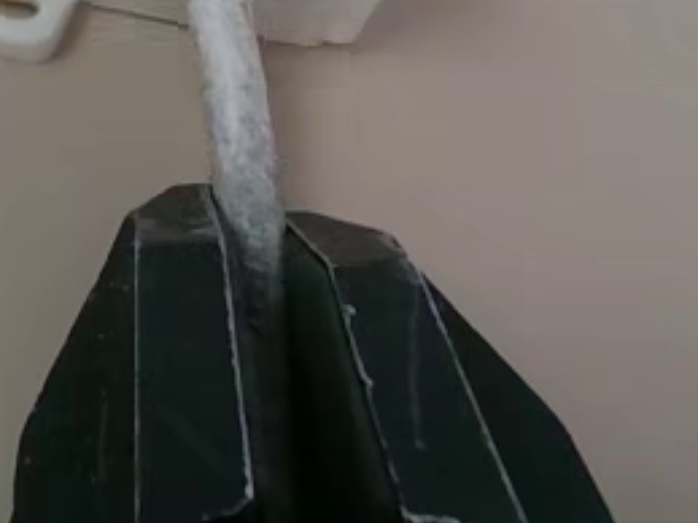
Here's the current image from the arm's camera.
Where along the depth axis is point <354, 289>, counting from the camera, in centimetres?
7.8 centimetres, roughly.
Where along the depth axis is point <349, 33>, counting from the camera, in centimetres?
13.3 centimetres, roughly.
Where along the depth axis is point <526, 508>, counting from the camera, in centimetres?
6.8 centimetres, roughly.
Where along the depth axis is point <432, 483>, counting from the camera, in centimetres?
6.7 centimetres, roughly.
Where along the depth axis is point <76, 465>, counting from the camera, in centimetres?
6.5 centimetres, roughly.
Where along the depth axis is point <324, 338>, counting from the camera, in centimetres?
7.7 centimetres, roughly.
